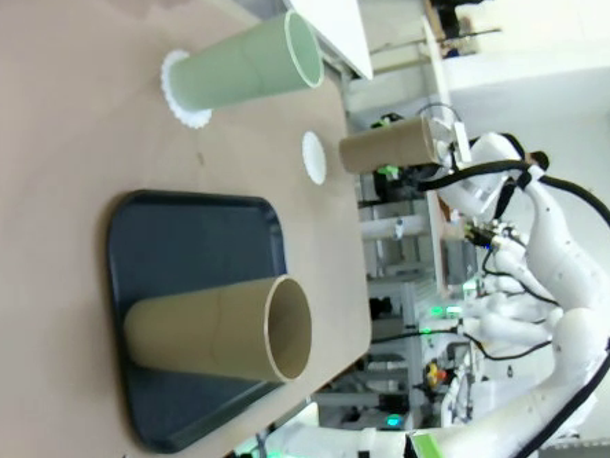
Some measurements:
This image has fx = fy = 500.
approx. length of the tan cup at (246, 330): 165 mm.
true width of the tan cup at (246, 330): 71 mm.
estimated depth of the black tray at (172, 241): 526 mm.
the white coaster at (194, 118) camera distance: 578 mm.
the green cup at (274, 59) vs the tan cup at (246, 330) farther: The green cup.
